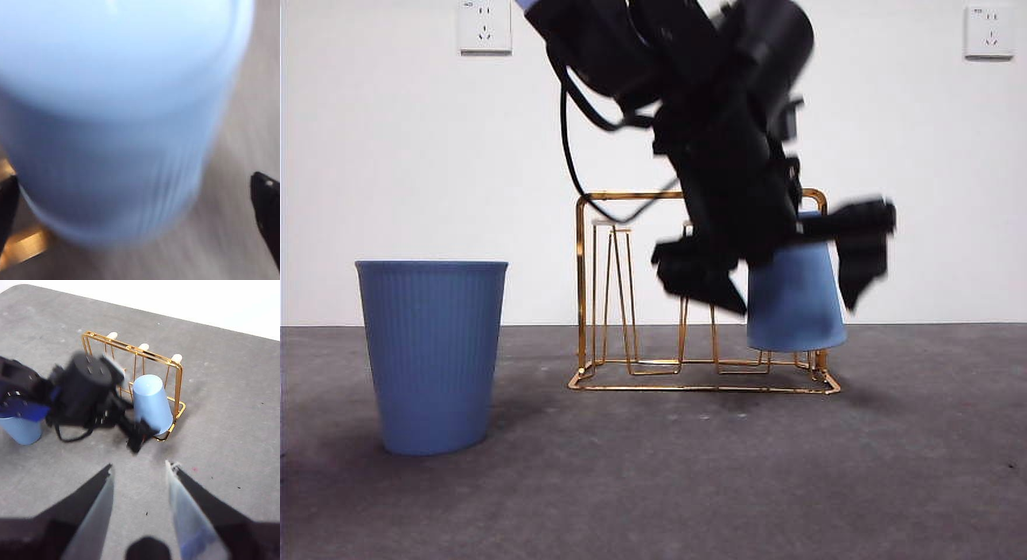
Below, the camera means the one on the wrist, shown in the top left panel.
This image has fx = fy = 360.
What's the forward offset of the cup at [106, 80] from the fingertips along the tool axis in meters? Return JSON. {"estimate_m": 0.096}
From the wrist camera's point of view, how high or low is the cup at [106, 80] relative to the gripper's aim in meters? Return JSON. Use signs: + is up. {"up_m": 0.014}
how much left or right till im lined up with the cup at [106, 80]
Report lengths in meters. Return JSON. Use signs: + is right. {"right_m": -0.018}
